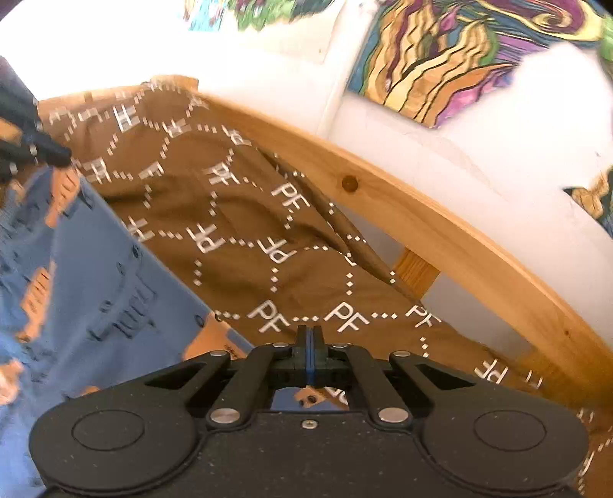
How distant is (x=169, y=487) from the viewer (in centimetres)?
3.3

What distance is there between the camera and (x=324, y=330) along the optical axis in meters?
0.271

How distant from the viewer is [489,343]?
0.267 metres

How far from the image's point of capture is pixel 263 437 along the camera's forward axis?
49 mm

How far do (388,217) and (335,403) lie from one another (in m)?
0.196

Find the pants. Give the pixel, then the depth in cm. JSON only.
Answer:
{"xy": [115, 299], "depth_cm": 21.8}

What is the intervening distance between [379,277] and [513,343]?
0.176 metres

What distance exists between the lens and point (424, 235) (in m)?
0.281

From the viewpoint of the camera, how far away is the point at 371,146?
13.75 inches

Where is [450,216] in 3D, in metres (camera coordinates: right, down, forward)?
(0.142, -0.050, 0.264)

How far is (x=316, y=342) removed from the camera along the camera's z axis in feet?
0.373

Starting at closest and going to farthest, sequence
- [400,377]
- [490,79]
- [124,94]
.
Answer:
1. [400,377]
2. [490,79]
3. [124,94]

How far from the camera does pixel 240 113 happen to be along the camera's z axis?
355 mm

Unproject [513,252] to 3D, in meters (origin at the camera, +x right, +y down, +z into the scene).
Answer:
(0.242, -0.015, 0.278)

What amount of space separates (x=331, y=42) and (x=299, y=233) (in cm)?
28.6

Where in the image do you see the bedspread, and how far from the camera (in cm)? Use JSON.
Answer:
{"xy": [238, 215], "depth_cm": 28.5}

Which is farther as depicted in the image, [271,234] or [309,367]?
[271,234]

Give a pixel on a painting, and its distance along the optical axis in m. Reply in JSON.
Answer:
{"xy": [460, 58], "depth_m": 0.234}

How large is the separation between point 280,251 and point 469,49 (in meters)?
0.327

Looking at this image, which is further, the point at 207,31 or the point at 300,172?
the point at 207,31
